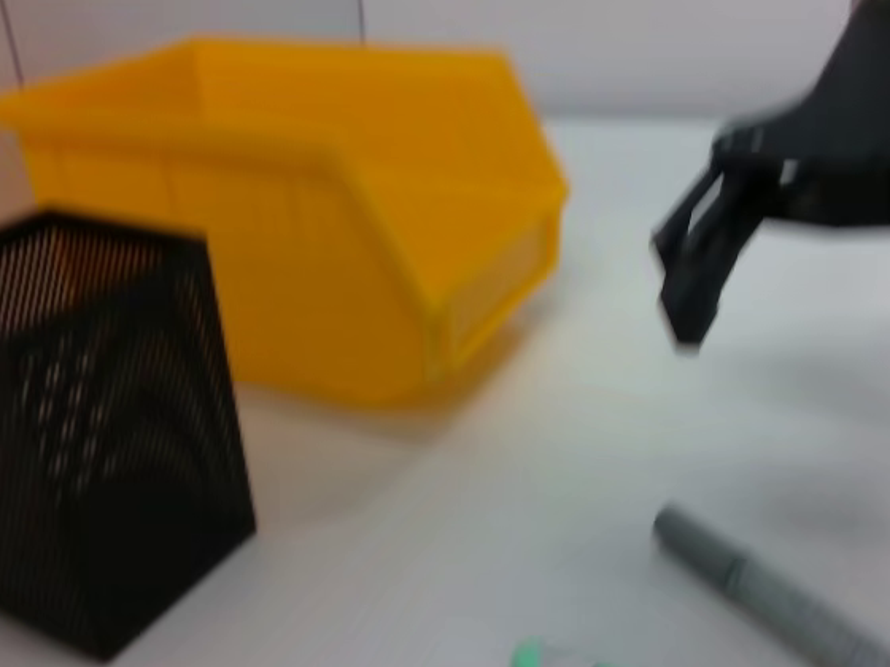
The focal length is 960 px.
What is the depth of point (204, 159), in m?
0.383
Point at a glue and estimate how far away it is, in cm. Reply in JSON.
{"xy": [811, 618], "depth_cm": 28.2}
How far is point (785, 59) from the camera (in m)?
0.761
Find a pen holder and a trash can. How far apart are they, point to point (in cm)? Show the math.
Pen holder: pixel (80, 435), depth ≈ 26.8 cm
Trash can: pixel (302, 213), depth ≈ 37.1 cm
Difference across the image ≈ 9.1 cm
Depth difference = 37.1 - 26.8 = 10.3 cm
Straight-line distance = sqrt(difference across the image^2 + depth difference^2) = sqrt(9.1^2 + 10.3^2) = 13.7 cm
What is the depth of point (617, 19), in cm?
78.4
